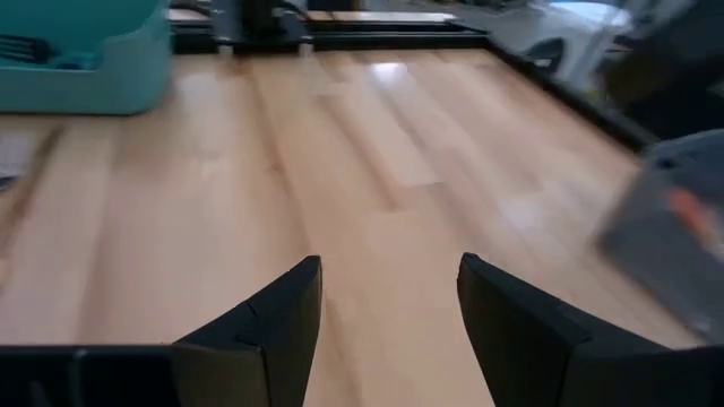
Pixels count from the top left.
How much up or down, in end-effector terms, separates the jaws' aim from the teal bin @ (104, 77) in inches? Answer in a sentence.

Aligning the fingers with the teal bin @ (104, 77), as seen in the wrist camera, takes a vertical move of 1.9 inches up.

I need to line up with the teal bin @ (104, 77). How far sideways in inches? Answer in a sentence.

With respect to the gripper tips, the lateral displacement of the teal bin @ (104, 77) is 9.2 inches to the left.

